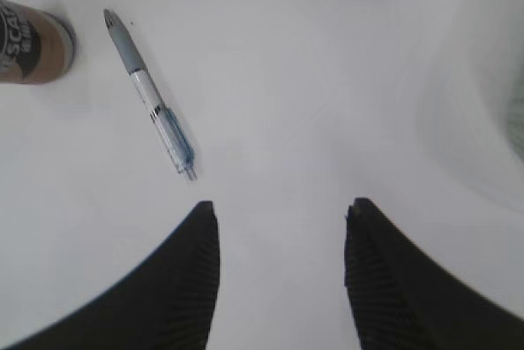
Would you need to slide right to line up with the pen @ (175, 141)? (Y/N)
N.
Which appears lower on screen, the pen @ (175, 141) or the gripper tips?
The gripper tips.
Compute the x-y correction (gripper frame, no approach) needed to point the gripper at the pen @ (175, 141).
7.5 cm left; 7.4 cm down.
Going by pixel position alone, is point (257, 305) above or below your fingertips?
Below.
